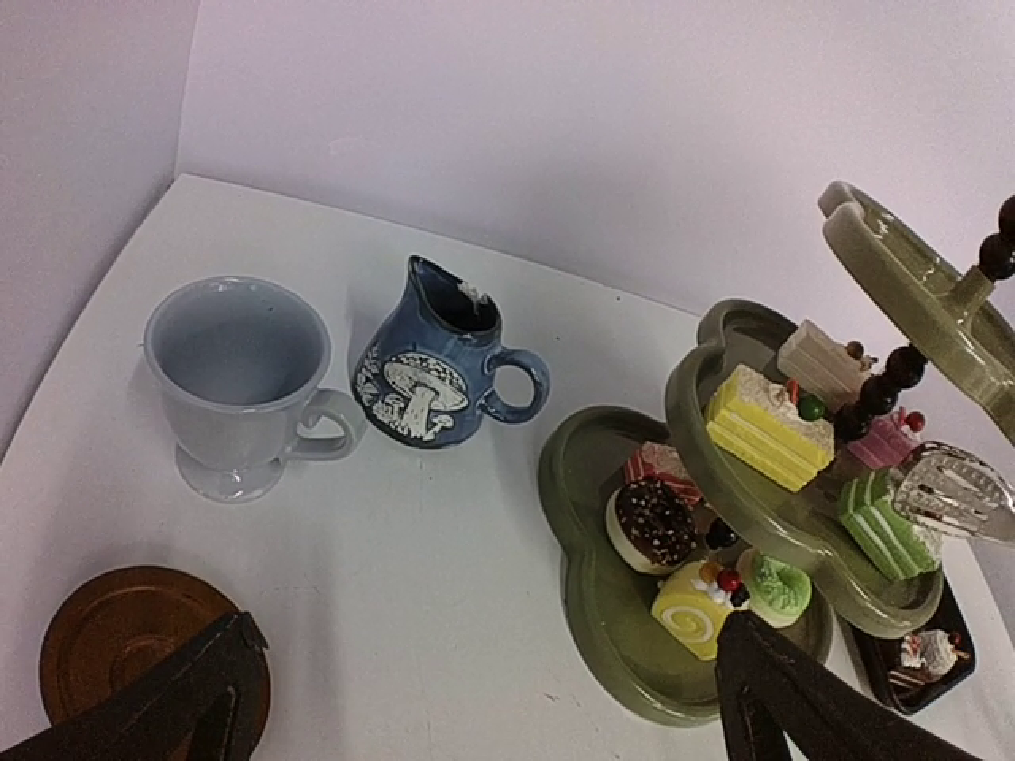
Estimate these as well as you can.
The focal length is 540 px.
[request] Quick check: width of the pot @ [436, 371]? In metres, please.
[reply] 0.112 metres
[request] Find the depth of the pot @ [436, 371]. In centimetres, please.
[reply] 31.7 centimetres
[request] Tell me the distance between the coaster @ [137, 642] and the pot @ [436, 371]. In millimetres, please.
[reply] 219 millimetres
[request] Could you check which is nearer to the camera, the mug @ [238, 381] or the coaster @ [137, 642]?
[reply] The coaster
